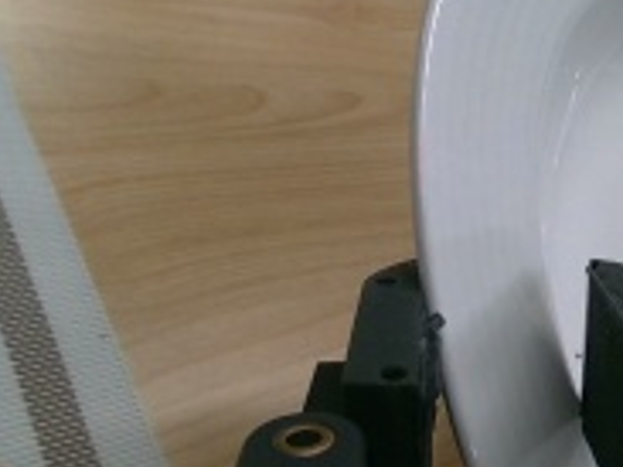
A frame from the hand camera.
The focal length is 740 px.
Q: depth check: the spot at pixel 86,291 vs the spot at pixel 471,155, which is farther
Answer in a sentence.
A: From the camera's viewpoint, the farther of the spot at pixel 86,291 and the spot at pixel 471,155 is the spot at pixel 86,291.
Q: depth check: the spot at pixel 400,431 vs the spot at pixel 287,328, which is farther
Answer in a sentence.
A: From the camera's viewpoint, the farther of the spot at pixel 400,431 and the spot at pixel 287,328 is the spot at pixel 287,328.
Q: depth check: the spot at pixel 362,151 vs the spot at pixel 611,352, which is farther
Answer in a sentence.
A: From the camera's viewpoint, the farther of the spot at pixel 362,151 and the spot at pixel 611,352 is the spot at pixel 362,151.
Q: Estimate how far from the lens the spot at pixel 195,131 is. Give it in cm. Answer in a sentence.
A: Measured from the camera, the spot at pixel 195,131 is 27.4cm away.
